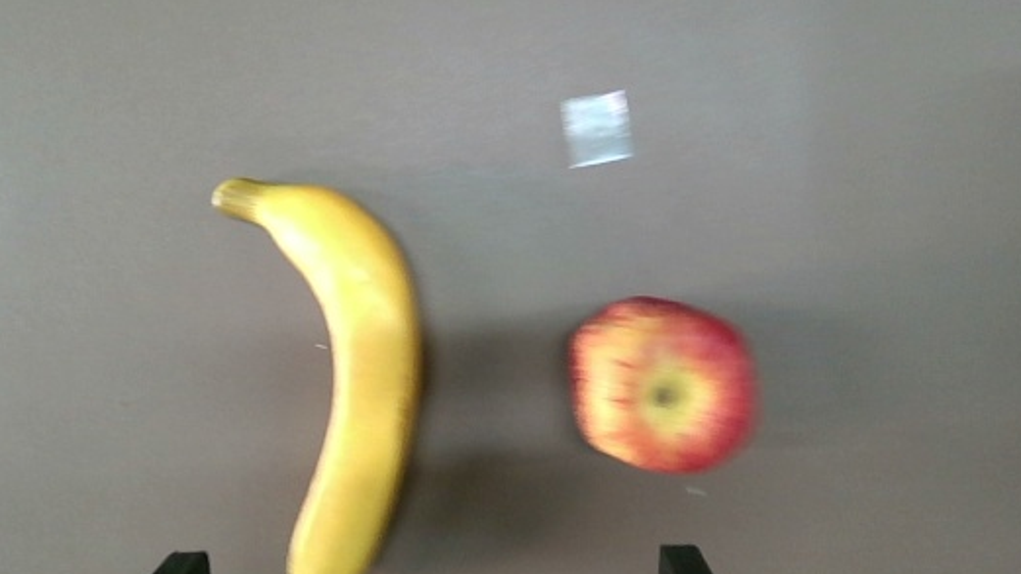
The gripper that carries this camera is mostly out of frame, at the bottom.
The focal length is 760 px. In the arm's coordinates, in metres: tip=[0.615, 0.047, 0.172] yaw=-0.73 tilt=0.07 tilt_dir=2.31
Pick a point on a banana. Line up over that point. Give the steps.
Banana: at (355, 390)
Where the gripper would land: (492, 384)
Error right in the picture ≈ -0.054 m
Error up in the picture ≈ 0.005 m
Picture right, in the arm's axes = (cos(yaw), sin(yaw)) = (cos(-0.73), sin(-0.73)) = (0.745, -0.667)
Picture up, in the arm's axes = (-sin(yaw), cos(yaw)) = (0.667, 0.745)
Move = error right × picture right + error up × picture up = -0.054 × (0.745, -0.667) + 0.005 × (0.667, 0.745) = (-0.037, 0.040) m
Target = tip + move = (0.615, 0.047) + (-0.037, 0.040) = (0.578, 0.087) m
Distance to move = √((-0.037)² + 0.040²) = 0.054 m
Lined up before the move (within 0.02 m)? 0.054 ≥ 0.02, so no
